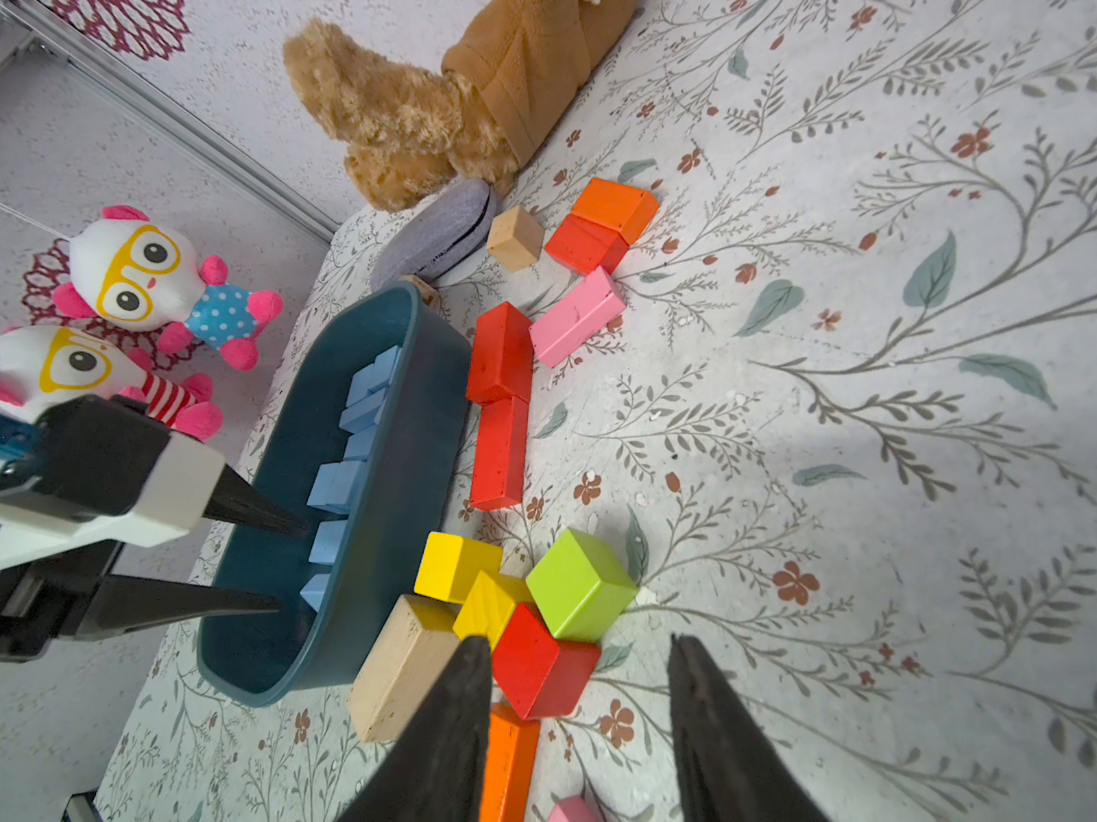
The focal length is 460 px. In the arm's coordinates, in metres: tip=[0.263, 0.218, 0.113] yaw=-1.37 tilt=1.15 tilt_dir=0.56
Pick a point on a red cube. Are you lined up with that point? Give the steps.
Red cube: at (541, 666)
Where the gripper would land if lowered straight down: (758, 685)
Offset right in the picture ≈ -0.073 m
Offset up in the picture ≈ 0.007 m
Picture right, in the arm's axes = (cos(yaw), sin(yaw)) = (cos(-1.37), sin(-1.37)) = (0.199, -0.980)
Picture up, in the arm's axes = (-sin(yaw), cos(yaw)) = (0.980, 0.199)
Move = offset right · picture right + offset up · picture up = -0.073 · (0.199, -0.980) + 0.007 · (0.980, 0.199) = (-0.008, 0.073) m
New position = tip + move = (0.263, 0.218) + (-0.008, 0.073) = (0.255, 0.291) m
Length of the move = √((-0.008)² + 0.073²) = 0.073 m
Lined up (within 0.02 m)? 0.073 ≥ 0.02, so no
